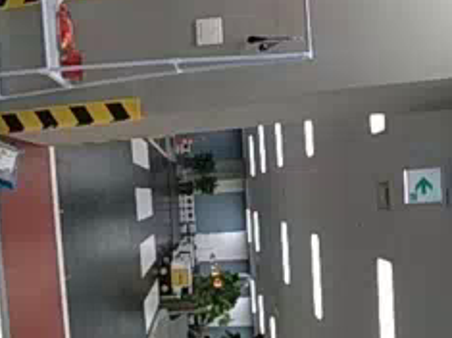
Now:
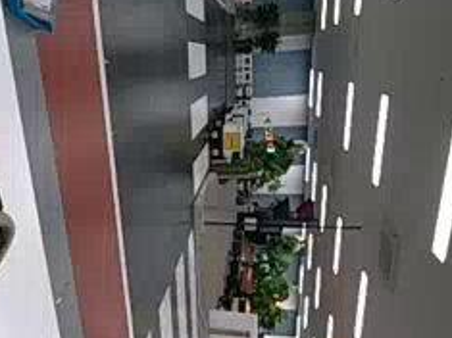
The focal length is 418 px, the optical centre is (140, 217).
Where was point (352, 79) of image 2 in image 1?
[284, 219]
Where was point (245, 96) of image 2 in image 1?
[189, 233]
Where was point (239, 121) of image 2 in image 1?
[186, 258]
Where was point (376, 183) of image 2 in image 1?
[319, 315]
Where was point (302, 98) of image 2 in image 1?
[242, 234]
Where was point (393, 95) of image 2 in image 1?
[321, 234]
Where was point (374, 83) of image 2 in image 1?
[304, 224]
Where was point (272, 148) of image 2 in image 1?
[219, 283]
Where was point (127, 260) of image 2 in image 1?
out of view
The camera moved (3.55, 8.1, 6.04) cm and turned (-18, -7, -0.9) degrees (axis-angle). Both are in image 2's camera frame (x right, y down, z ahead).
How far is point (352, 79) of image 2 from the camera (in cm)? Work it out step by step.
Match in image 1: (284, 219)
Lens distortion: small
With the camera's turn undone = (284, 219) rotated by (18, 7, 0.9) degrees = (354, 83)
Parallax in y = 83 - 79 = 4 px, too small to triangulate
Depth ≈ 760.1 cm
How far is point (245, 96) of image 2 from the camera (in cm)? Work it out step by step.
Match in image 1: (189, 233)
Lens distortion: small
With the camera's turn undone = (189, 233) rotated by (18, 7, 0.9) degrees = (246, 99)
Parallax in y = 99 - 96 = 3 px, too small to triangulate
Depth ≈ 1404.1 cm
